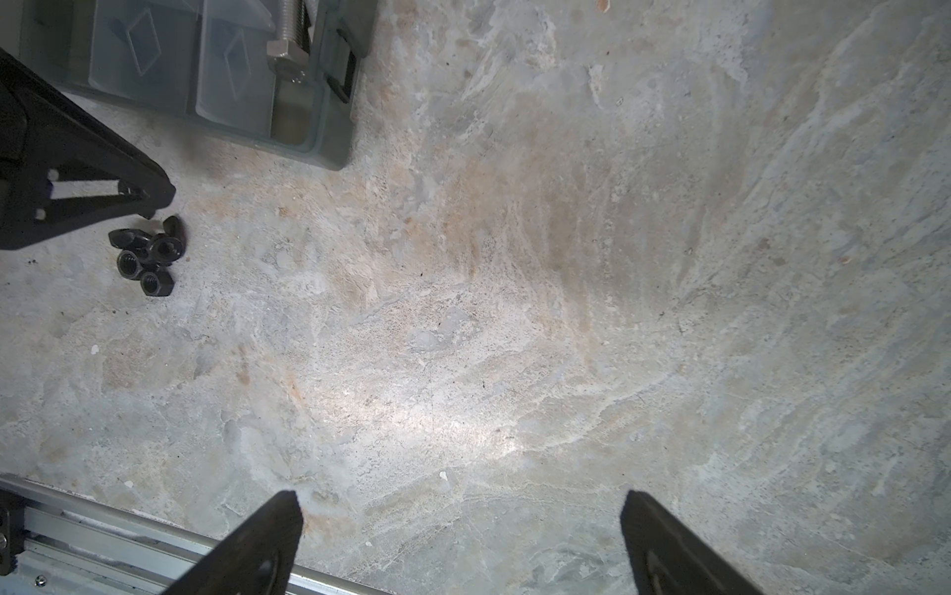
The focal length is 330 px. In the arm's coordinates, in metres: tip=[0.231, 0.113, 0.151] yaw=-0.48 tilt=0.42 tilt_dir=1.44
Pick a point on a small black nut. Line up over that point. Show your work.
Small black nut: at (156, 279)
Where the gripper would land: (486, 381)
Gap right in the image ≈ -0.248 m
Gap up in the image ≈ 0.070 m
Image right, in the arm's axes = (cos(yaw), sin(yaw)) = (cos(-0.48), sin(-0.48)) = (0.887, -0.462)
Image up, in the arm's axes = (-sin(yaw), cos(yaw)) = (0.462, 0.887)
Move = gap right * image right + gap up * image up = -0.248 * (0.887, -0.462) + 0.070 * (0.462, 0.887) = (-0.188, 0.177) m
Target = tip + move = (0.231, 0.113) + (-0.188, 0.177) = (0.043, 0.290) m
Distance to move = sqrt((-0.188)^2 + 0.177^2) = 0.258 m
Lined up before the move (within 0.02 m)? 0.258 >= 0.02, so no
